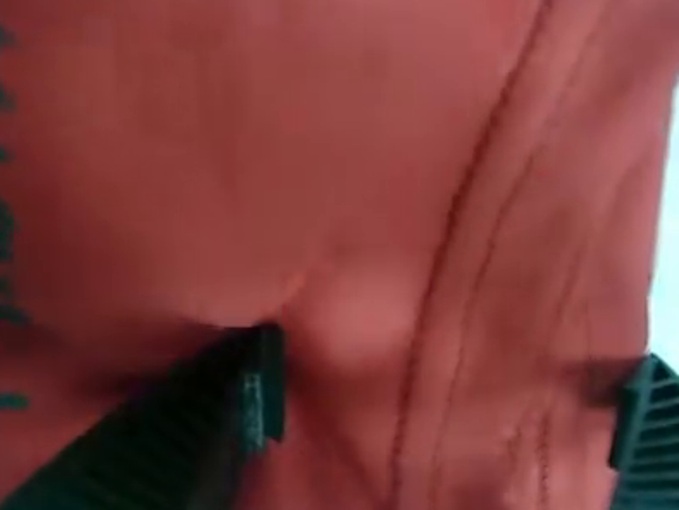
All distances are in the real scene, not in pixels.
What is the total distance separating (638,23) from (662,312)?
0.148 ft

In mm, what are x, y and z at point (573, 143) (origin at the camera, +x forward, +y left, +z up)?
(96, -29, 14)

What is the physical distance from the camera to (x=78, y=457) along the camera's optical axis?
0.095 meters

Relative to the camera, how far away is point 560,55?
0.296 ft

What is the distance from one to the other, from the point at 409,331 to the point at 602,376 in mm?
30

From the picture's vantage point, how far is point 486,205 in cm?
10.1

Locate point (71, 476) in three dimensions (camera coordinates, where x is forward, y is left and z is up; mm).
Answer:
(92, 32, -26)

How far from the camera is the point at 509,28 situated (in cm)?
8.9

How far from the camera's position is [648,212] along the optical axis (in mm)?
103

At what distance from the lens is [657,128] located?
9.6 centimetres

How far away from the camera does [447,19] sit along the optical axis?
0.089 meters

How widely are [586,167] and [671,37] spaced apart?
0.018 meters

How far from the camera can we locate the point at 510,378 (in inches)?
4.52

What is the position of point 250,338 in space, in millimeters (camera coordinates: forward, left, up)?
(117, 13, -13)

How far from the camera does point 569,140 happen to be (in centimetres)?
9.6

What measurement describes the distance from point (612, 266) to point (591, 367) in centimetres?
1.7
